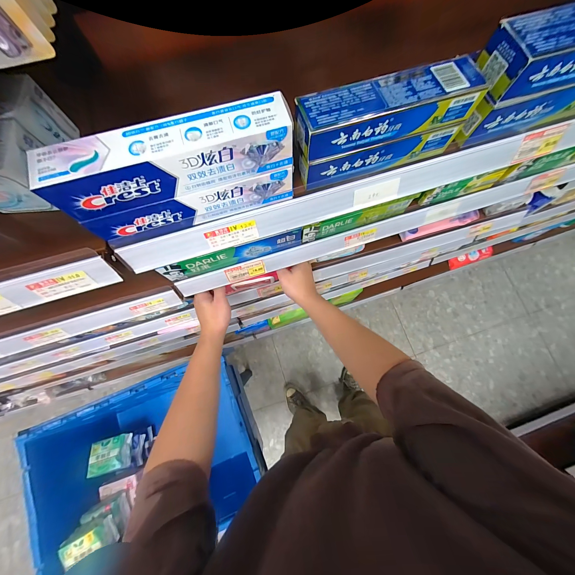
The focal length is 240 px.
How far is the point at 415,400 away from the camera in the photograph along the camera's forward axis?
0.305 metres

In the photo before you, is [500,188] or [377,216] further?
[500,188]

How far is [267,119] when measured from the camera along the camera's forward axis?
203mm

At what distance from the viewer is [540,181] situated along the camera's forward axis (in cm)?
50.7

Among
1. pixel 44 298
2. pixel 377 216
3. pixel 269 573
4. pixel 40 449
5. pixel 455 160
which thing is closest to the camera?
pixel 269 573

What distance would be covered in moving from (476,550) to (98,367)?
1347mm

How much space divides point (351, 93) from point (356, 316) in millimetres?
1519

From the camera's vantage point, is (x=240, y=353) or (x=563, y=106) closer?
(x=563, y=106)

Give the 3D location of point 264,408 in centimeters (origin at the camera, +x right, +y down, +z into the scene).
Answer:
(-14.2, 74.9, 151.3)

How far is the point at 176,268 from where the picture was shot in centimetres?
38.4

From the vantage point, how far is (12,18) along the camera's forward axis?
0.527 ft

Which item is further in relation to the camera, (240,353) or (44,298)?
(240,353)

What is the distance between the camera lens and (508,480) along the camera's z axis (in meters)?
0.216

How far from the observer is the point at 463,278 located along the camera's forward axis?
5.797 ft

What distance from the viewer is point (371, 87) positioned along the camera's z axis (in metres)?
0.232

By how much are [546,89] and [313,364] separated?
1.461 m

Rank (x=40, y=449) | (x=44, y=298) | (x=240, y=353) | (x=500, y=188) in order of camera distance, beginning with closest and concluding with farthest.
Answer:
(x=44, y=298) → (x=500, y=188) → (x=40, y=449) → (x=240, y=353)

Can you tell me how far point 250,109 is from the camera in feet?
0.672

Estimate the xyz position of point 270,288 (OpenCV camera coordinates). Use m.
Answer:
(-0.044, 0.002, 0.619)

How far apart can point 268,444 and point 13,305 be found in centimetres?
150.2

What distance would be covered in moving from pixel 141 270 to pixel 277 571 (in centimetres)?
36.3

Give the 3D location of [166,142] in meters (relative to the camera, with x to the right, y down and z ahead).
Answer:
(-0.098, -0.117, 0.196)

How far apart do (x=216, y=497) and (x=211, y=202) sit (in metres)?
0.862
